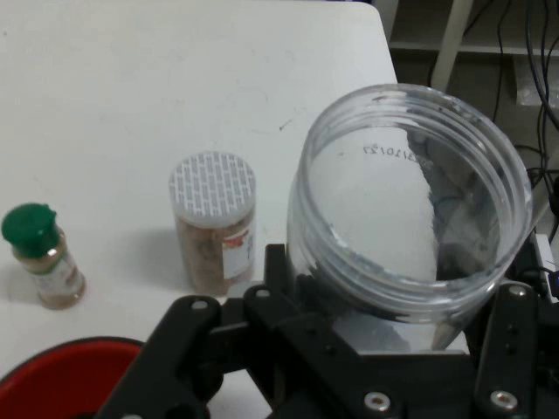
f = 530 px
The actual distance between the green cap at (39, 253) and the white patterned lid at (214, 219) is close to 5 in.
